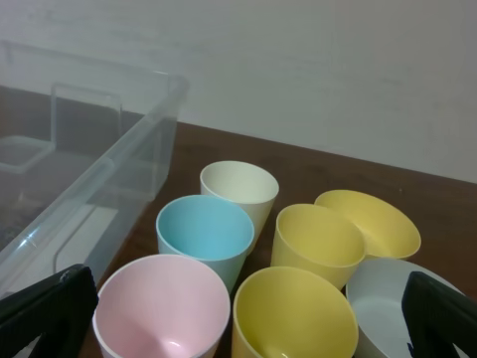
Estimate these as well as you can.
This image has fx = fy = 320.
The pink cup at [162, 312]: how far in front of the fingers, along the direction the hand points? Answer: 4 in.
whats the distance to the yellow cup at [390, 230] from the gripper fingers Answer: 14 in.
Please say if the pink cup at [162, 312] is on the left or right of the tool. Answer: Left.
Distance the end effector must still advance to draw level with the container at [54, 120]? Answer: 14 in.
Report fingertip-to-yellow bowl at [319, 240] range. Answer: 9 in.
By how much, and which way, is the container at [54, 120] off to the side of the gripper? Answer: 10 in to the left.
In the gripper's camera frame: up or down to point at the pink cup at [162, 312]? Answer: Down.
